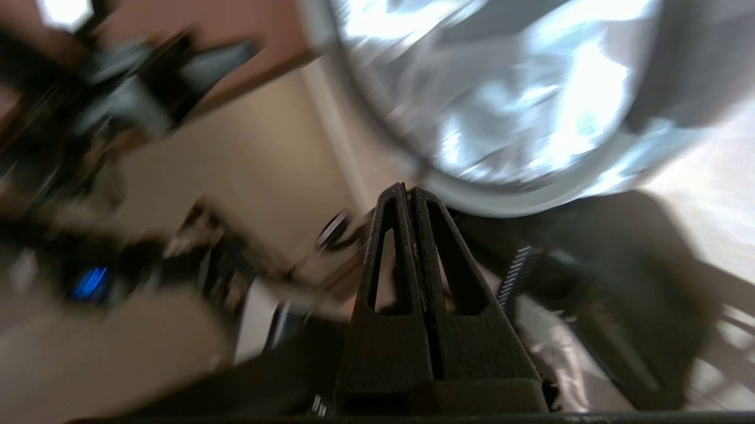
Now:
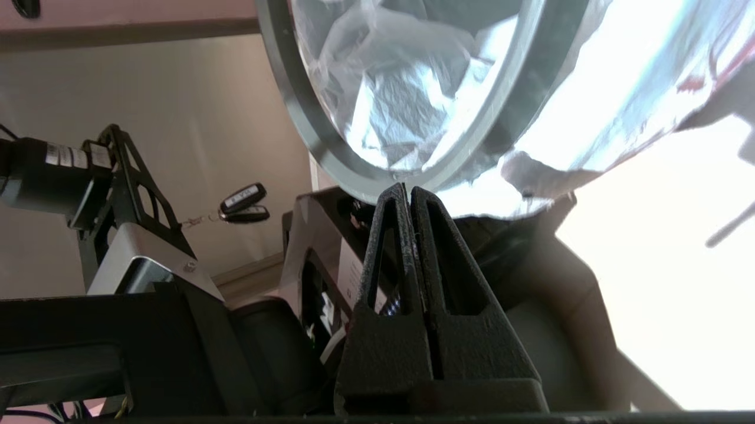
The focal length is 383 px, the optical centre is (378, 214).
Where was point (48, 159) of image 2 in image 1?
[164, 255]
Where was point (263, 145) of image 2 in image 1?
[296, 174]
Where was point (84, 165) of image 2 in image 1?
[188, 248]
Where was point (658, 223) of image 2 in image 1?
[708, 144]
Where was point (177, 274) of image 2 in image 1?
[311, 312]
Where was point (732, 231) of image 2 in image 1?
out of view
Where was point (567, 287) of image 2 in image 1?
[635, 221]
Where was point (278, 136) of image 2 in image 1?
[306, 162]
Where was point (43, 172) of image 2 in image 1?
[167, 263]
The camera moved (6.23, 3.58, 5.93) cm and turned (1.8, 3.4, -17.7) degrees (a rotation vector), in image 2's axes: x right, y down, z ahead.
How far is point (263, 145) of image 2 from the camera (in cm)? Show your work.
Same point in image 1: (296, 174)
Lens distortion: small
Without the rotation = (296, 174) rotated by (-1.8, -3.4, 17.7) degrees = (287, 159)
Parallax in x = 287 − 263 = 24 px
Pixels from centre = 287 − 378 = -91 px
Depth = (focal length × move right − pixels from centre × move ahead) / parallax = (383 × 6.23 − (-91) × 5.93) / 24 = (2386.09 − (-539.63)) / 24 = 2925.72 / 24 = 121.9 cm
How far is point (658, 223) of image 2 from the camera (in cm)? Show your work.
Same point in image 1: (708, 144)
Lens distortion: small
Without the rotation = (708, 144) rotated by (-1.8, -3.4, 17.7) degrees = (674, 254)
Parallax in y = 254 − 223 = 31 px
Pixels from centre = 254 − 214 = 40 px
Depth = (focal length × move down − pixels from centre × move ahead) / parallax = (383 × 3.58 − 40 × 5.93) / 31 = (1371.14 − 237.2) / 31 = 1133.94 / 31 = 36.6 cm
